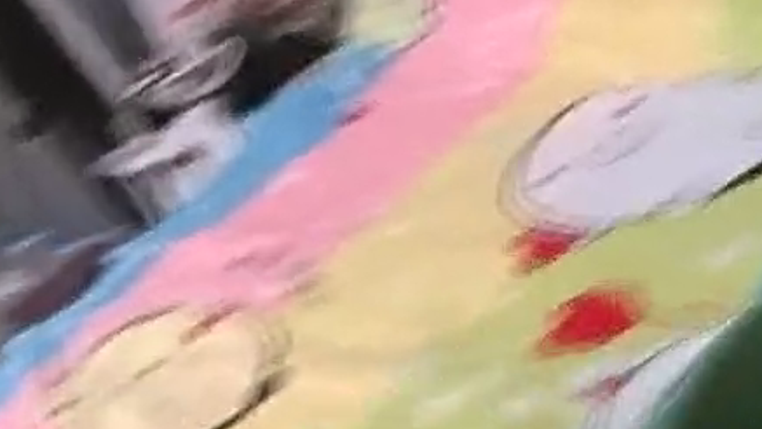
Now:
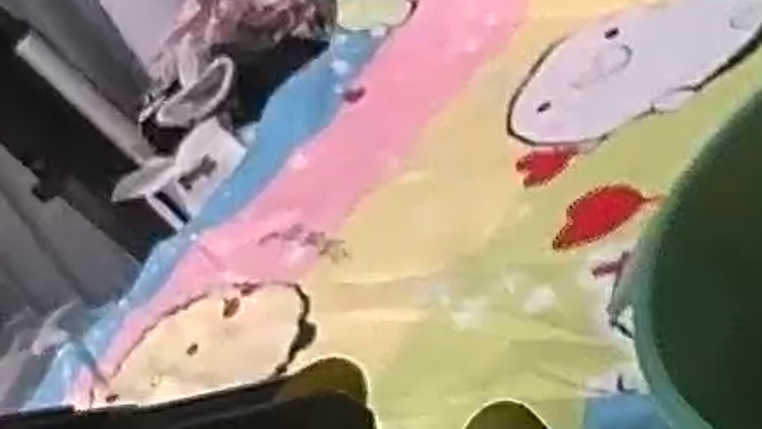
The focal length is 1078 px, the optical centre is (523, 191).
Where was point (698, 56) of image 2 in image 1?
[718, 159]
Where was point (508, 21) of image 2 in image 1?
[526, 68]
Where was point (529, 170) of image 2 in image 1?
[524, 249]
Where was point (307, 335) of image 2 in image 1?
[269, 387]
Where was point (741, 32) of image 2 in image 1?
out of view
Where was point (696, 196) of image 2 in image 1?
[707, 386]
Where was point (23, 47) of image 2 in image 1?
out of view
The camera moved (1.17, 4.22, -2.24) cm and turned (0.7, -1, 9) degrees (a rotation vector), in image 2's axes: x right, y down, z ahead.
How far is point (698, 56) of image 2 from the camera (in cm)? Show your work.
Same point in image 1: (718, 159)
Lens distortion: small
Corrected for the turn = (718, 159) rotated by (-0.7, 1, -9) degrees = (731, 140)
Shift in y = 140 - 56 = 84 px
Pixels from centre = 140 - 191 = -51 px
Depth = (focal length · move down - pixels from centre · move ahead) / shift = (1078 · 4.22 - (-51) · (-2.24)) / 84 = (4549.16 - 114.24) / 84 = 4434.92 / 84 = 52.8 cm
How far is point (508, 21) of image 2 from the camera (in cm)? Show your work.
Same point in image 1: (526, 68)
Lens distortion: small
Corrected for the turn = (526, 68) rotated by (-0.7, 1, -9) degrees = (526, 81)
Shift in y = 81 - 21 = 60 px
Pixels from centre = 81 - 191 = -110 px
Depth = (focal length · move down - pixels from centre · move ahead) / shift = (1078 · 4.22 - (-110) · (-2.24)) / 60 = (4549.16 - 246.4) / 60 = 4302.76 / 60 = 71.7 cm
